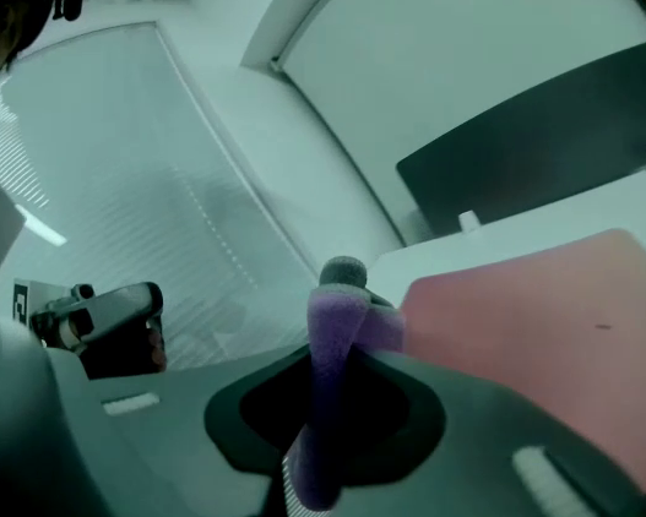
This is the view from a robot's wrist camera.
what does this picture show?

a tilted, green-tinted close-up from a gripper camera, with a soft-looking purple and grey object in front of a dark opening and a pinkish panel to the right.

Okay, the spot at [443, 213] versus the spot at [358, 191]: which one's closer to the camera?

the spot at [443, 213]

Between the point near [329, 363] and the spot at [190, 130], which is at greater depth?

the spot at [190, 130]

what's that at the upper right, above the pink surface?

a dark, curved-edge panel, maybe a screen

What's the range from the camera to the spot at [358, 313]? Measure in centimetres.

~9.5 cm

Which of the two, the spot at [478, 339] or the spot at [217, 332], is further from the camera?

the spot at [217, 332]

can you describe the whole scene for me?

the view is tilted and has a greenish tint, with pale walls and a big glassy panel with faint reflections at the upper left. a fuzzy purple thing with a grey tip sits near the middle, over a black opening in a grey-green part. there's a flat pink surface on the right, a dark curved panel above it, and a chunky grey and black device on the left.

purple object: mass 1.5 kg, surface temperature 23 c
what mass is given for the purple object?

1.5 kg

